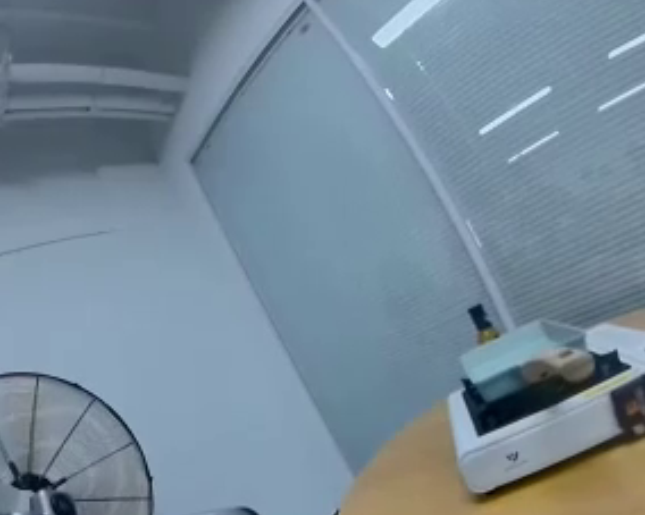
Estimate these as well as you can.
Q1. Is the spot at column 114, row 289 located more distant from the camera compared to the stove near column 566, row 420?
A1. yes

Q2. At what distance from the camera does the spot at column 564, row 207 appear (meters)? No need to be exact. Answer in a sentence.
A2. From the lens, the spot at column 564, row 207 is about 0.96 meters away.

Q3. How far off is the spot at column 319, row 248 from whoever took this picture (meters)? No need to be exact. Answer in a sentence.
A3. The spot at column 319, row 248 lies at roughly 1.58 meters from the camera.

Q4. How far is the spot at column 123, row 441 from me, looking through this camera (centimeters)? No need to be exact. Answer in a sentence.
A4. Looking through the camera, the spot at column 123, row 441 is about 91 centimeters away.

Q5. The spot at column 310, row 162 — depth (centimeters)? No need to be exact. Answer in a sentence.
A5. From the viewpoint of this photo, the spot at column 310, row 162 is 156 centimeters away.

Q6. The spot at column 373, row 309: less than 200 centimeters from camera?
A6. yes

